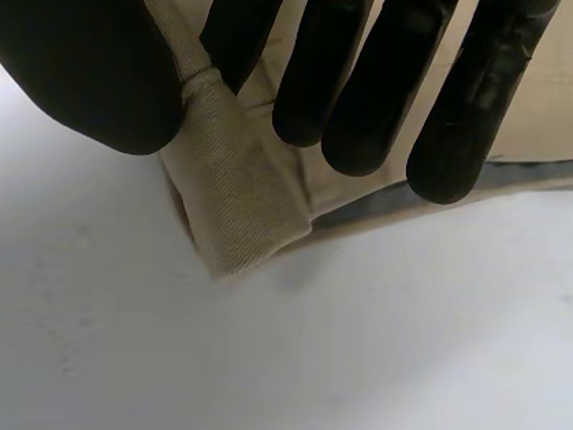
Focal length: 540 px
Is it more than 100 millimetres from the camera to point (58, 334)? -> Yes
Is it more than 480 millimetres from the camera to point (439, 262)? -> No
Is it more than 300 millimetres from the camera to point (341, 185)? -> No
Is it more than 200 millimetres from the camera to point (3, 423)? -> No
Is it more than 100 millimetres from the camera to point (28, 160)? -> Yes
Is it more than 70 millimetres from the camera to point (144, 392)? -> Yes
